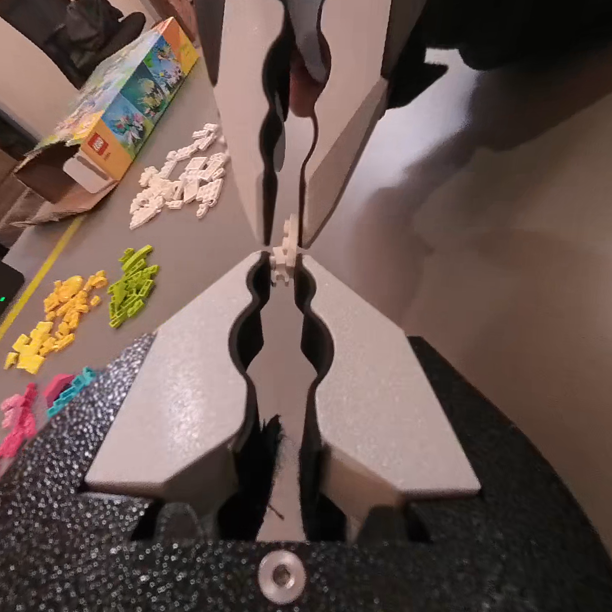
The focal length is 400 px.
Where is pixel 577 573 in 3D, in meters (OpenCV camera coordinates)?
(0.036, 0.036, 0.058)

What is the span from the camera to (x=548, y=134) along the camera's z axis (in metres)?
0.218

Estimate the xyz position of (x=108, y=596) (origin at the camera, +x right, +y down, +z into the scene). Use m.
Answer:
(-0.024, 0.034, 0.047)

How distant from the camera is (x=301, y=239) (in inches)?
5.92

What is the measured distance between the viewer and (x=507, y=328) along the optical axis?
0.176 metres

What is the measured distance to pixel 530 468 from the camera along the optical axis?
7.1 centimetres

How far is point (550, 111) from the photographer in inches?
8.87

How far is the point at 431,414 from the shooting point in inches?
3.10

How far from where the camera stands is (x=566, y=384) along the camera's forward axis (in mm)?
156

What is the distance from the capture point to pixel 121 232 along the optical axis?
1.339ft

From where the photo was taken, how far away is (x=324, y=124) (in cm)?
14.3

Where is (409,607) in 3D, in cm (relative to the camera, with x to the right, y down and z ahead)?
(1.2, 3.5, 4.9)
